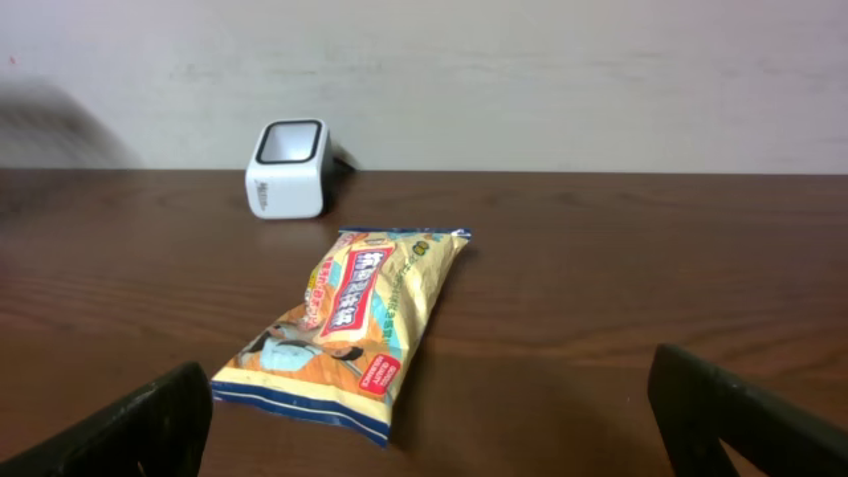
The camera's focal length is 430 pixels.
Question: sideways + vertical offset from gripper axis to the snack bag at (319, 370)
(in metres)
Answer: It's 0.060 m to the left and 0.106 m down.

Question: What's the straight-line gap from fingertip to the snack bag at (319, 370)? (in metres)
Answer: The gap is 0.176 m.

